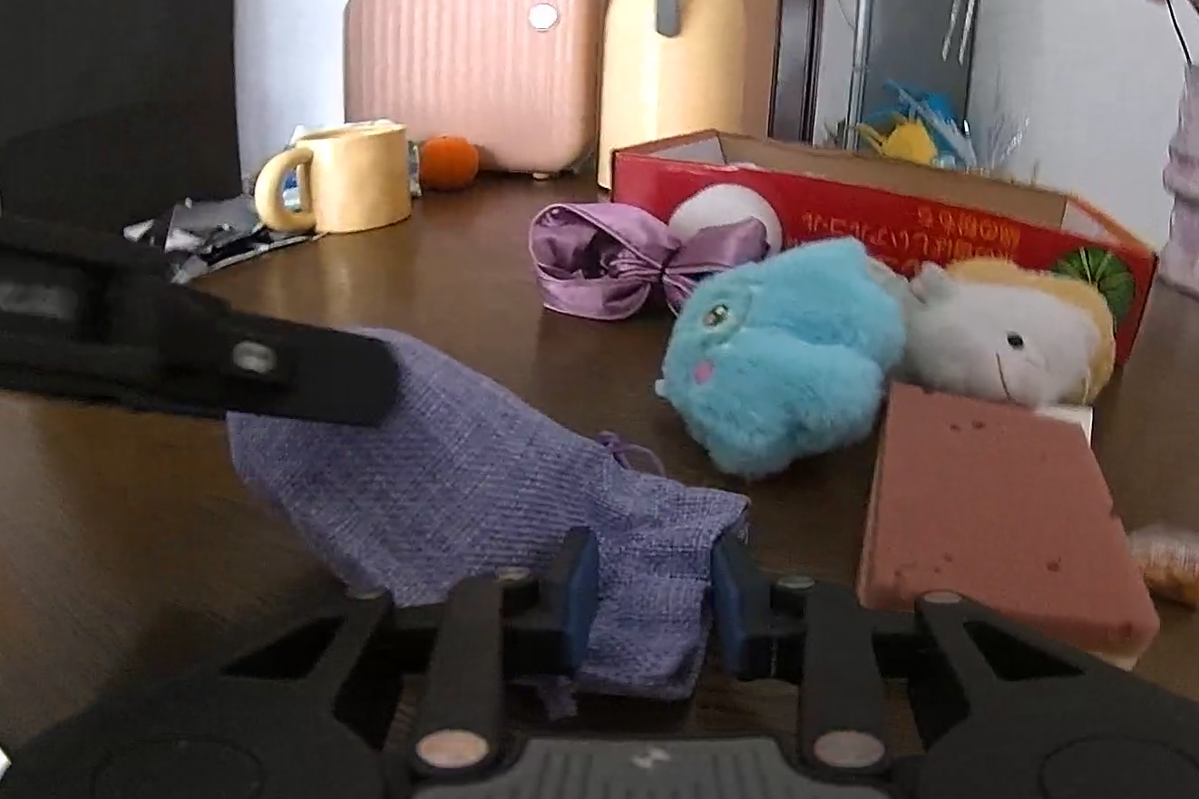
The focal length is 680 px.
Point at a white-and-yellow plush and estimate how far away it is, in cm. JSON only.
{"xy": [1007, 337], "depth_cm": 21.6}
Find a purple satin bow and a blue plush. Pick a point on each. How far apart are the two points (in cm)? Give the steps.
Purple satin bow: at (617, 265), depth: about 33.1 cm
Blue plush: at (780, 355), depth: about 21.1 cm
Difference across the image: about 7.7 cm
Depth difference = 33.1 - 21.1 = 12.0 cm
Total distance = sqrt(difference across the image^2 + depth difference^2) = sqrt(7.7^2 + 12.0^2) = 14.3 cm
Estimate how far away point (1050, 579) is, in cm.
12.8
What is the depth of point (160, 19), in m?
0.395
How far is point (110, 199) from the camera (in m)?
0.407
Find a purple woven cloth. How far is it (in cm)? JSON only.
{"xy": [435, 464], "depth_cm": 14.4}
